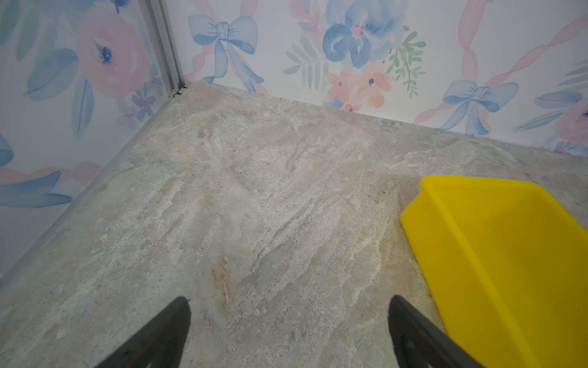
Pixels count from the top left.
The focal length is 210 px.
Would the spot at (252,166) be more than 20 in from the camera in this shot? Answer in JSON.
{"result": false}
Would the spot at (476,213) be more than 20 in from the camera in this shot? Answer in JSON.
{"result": false}
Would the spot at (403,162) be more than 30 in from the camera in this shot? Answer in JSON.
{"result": false}
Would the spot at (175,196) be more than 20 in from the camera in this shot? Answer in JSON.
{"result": false}
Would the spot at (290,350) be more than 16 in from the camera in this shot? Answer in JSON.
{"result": false}
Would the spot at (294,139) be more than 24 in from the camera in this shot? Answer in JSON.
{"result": false}
